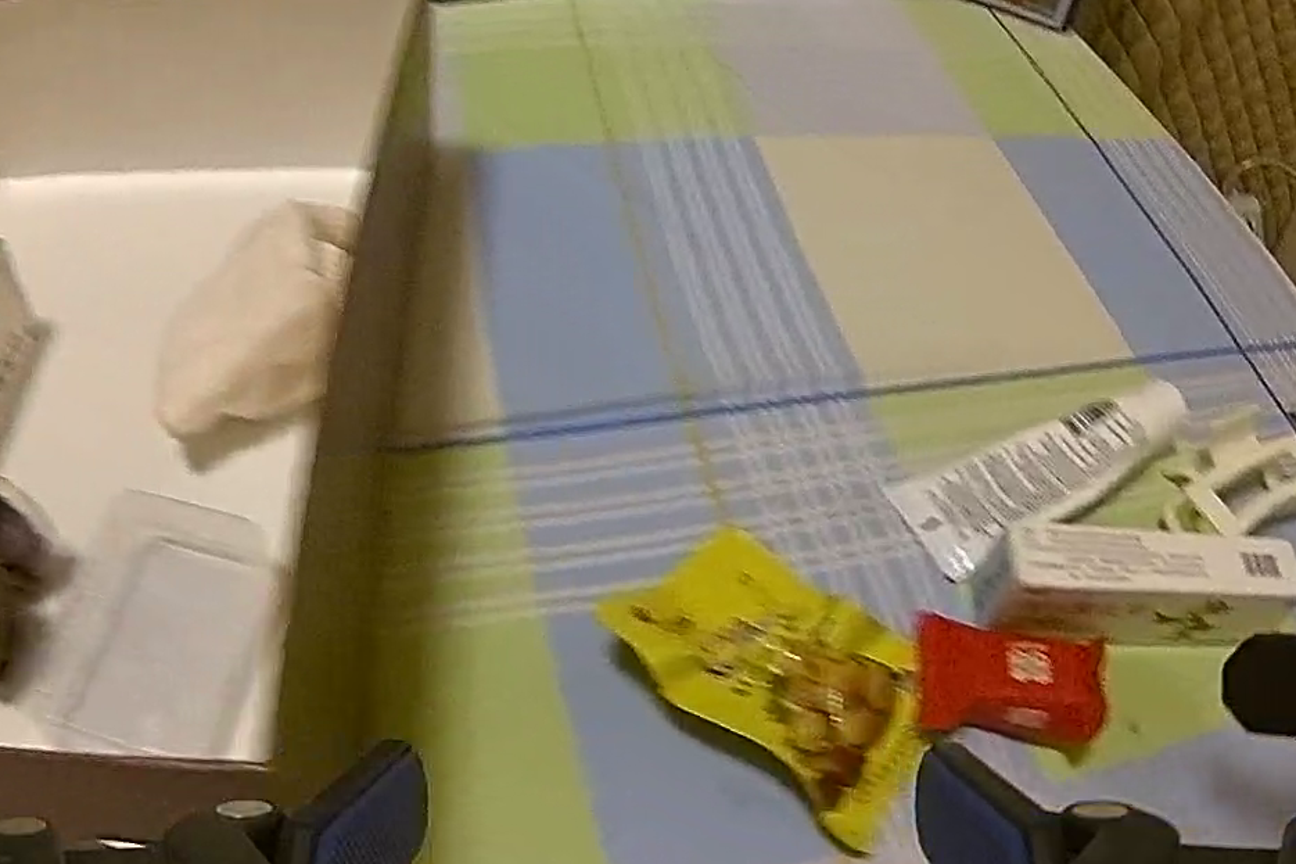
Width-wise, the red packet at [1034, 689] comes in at 3.2 cm.
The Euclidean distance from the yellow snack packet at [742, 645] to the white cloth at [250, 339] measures 18.6 cm.
